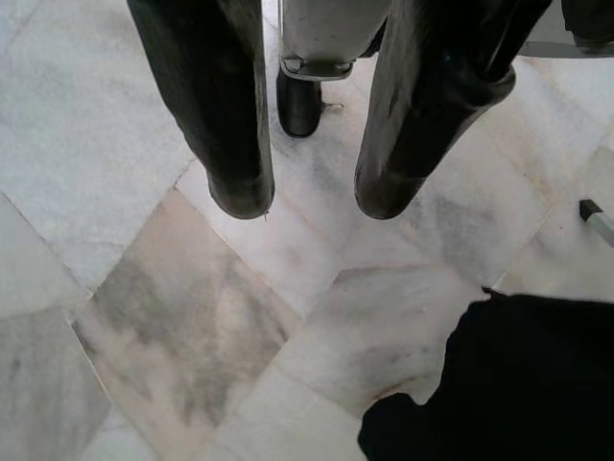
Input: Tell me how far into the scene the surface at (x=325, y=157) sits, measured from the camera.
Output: About 62.3 centimetres.
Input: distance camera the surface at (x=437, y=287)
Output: About 66.5 centimetres.
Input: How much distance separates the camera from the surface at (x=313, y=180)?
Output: About 62.5 centimetres.
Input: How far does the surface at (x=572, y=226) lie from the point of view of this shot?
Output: About 67.4 centimetres.
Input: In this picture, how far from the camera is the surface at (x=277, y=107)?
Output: About 60.3 centimetres.
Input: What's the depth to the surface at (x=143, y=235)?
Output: About 62.1 centimetres.
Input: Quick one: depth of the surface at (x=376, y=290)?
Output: About 65.7 centimetres.
